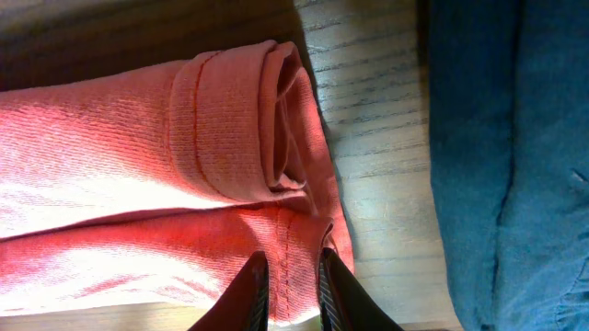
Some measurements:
Is the coral-red cloth at pixel x=187, y=134 or the navy cloth at pixel x=510, y=45 nearer my end effector?

The coral-red cloth

